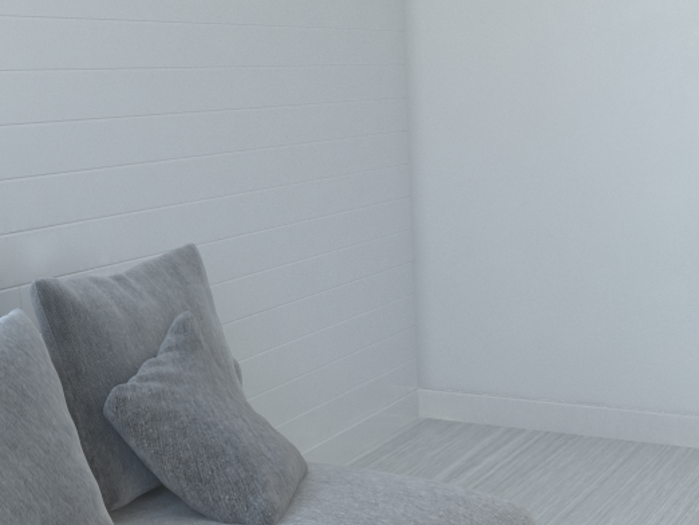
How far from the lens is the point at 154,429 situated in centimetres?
282

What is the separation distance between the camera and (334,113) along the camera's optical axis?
4.75m

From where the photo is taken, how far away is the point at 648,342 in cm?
491

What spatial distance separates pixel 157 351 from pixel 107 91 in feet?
3.15

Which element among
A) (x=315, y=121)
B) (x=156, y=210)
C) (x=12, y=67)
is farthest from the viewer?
(x=315, y=121)

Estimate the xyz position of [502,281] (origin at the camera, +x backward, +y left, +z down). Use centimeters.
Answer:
(-519, -67, 8)

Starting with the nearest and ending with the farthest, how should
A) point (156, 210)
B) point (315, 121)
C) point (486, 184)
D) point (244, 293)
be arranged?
point (156, 210) → point (244, 293) → point (315, 121) → point (486, 184)

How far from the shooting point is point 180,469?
2.82 metres

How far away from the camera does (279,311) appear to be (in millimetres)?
4462

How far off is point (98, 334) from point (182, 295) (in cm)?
35

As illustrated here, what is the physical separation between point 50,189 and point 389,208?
2054mm

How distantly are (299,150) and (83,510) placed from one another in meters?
2.24

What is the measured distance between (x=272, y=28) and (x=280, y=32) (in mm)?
53

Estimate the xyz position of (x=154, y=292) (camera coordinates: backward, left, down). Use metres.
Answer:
(-3.15, 0.51, 0.08)

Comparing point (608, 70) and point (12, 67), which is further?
point (608, 70)

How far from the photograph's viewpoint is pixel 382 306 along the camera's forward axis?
5.17 meters

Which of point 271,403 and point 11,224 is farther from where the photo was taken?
point 271,403

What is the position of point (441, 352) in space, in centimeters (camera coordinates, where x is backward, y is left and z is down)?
(-540, -42, 41)

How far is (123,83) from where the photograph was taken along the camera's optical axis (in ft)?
12.0

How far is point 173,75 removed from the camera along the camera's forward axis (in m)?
3.86

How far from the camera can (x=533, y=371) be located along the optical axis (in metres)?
5.18

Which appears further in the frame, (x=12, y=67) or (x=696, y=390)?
(x=696, y=390)

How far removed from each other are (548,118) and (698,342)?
43.4 inches
